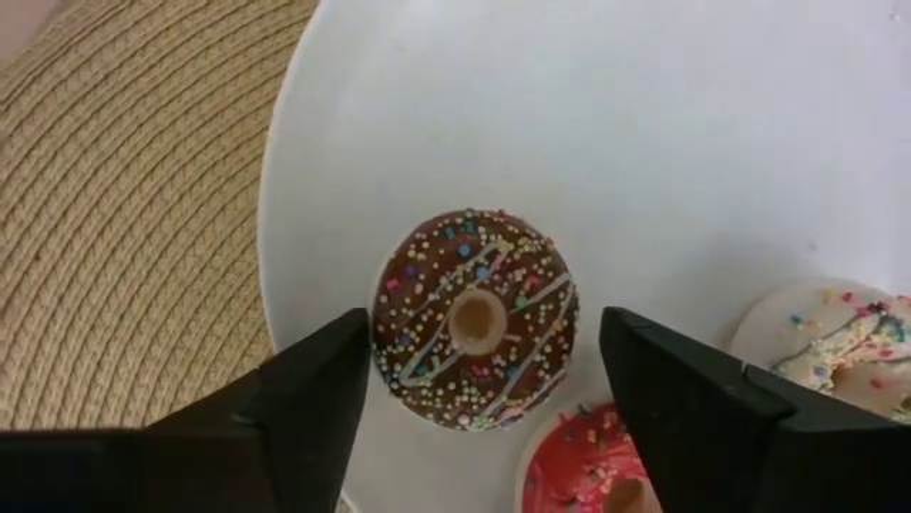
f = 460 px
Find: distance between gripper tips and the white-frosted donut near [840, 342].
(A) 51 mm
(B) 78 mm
(B) 78 mm
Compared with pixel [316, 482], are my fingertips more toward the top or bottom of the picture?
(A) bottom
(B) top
(B) top
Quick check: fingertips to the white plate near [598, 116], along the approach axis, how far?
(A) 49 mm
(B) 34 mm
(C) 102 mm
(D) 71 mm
(B) 34 mm
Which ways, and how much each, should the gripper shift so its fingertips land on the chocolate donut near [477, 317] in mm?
6 mm left, then 11 mm up, then 11 mm back
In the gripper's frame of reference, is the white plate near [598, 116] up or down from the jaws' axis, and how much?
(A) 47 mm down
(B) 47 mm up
(B) 47 mm up
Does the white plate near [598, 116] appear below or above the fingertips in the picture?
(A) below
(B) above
(B) above
